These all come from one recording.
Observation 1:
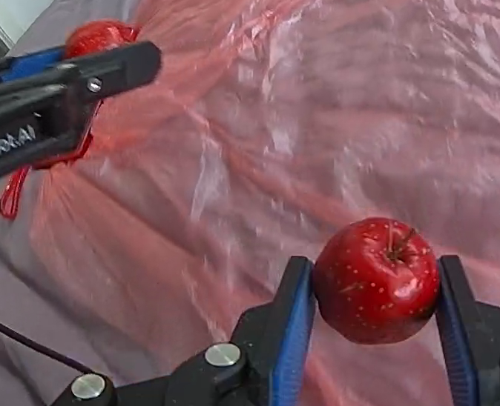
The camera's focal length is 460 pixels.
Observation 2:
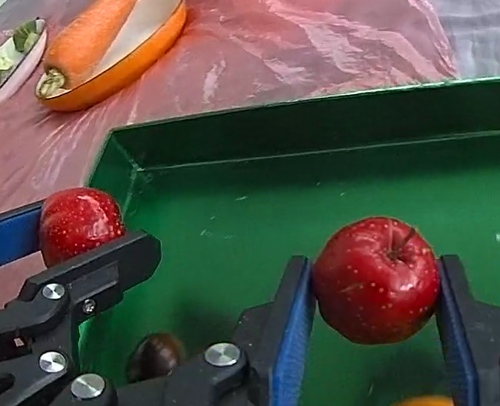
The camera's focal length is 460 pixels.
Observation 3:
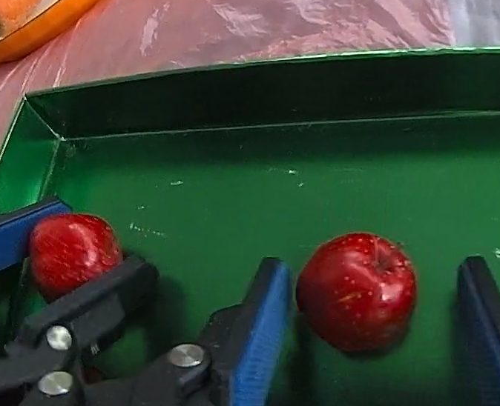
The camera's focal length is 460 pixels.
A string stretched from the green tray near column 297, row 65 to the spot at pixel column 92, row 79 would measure thirteen centimetres.
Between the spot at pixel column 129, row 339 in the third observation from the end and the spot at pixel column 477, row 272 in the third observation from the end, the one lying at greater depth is the spot at pixel column 129, row 339 in the third observation from the end.
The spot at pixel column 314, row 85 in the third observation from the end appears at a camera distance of twenty-seven centimetres.
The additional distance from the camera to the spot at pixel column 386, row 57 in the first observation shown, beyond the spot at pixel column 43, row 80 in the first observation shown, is twelve centimetres.
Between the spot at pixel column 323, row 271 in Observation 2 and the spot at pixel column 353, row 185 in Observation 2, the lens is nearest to the spot at pixel column 323, row 271 in Observation 2.
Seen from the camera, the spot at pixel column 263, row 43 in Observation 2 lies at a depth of twenty-eight centimetres.
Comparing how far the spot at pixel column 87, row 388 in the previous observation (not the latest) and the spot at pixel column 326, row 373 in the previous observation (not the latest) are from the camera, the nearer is the spot at pixel column 87, row 388 in the previous observation (not the latest).
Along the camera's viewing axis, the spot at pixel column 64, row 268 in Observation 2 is thirteen centimetres out.
